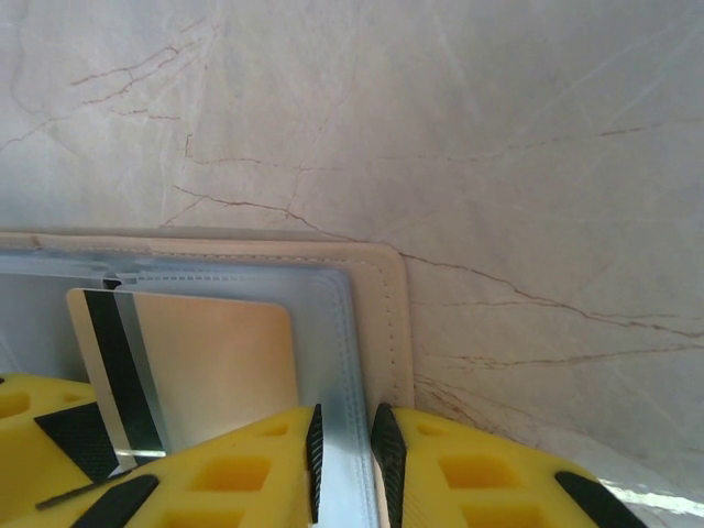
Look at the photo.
Judging by depth only, is the table at (495, 165) nearer to the viewer than the credit card at (221, 352)? Reply YES or NO. YES
Would you say point (166, 310) is behind point (165, 31), depth-wise, from the camera's view? Reply YES or NO. YES
Estimate, in the real 3D scene, the distance from the credit card at (221, 352) to the card holder at (387, 319). (in millimetres) A rough figure will do. 42
